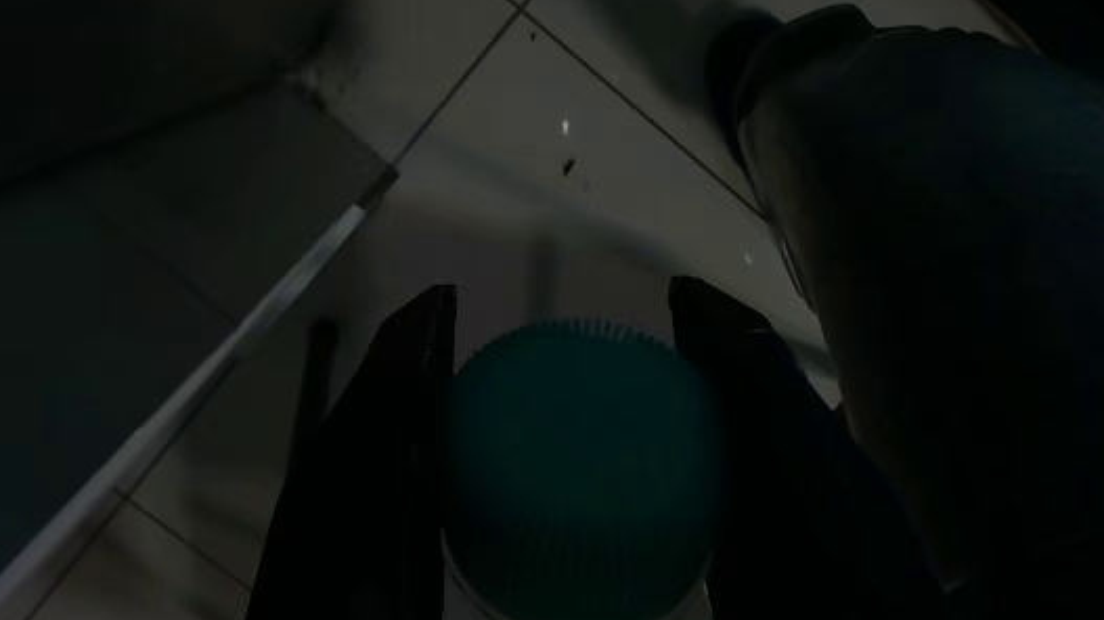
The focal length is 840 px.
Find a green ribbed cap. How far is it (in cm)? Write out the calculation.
Location: (583, 445)
Endpoints: (447, 480), (719, 480)
Span in the image = 719 - 447 = 272 px
Actual span ≈ 2.6 cm
Depth = focal length * actual span / span in the image = 840 * 2.6 / 272 = 8.0 cm
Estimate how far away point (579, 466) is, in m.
0.078
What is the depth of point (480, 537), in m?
0.079
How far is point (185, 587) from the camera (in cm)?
77.7
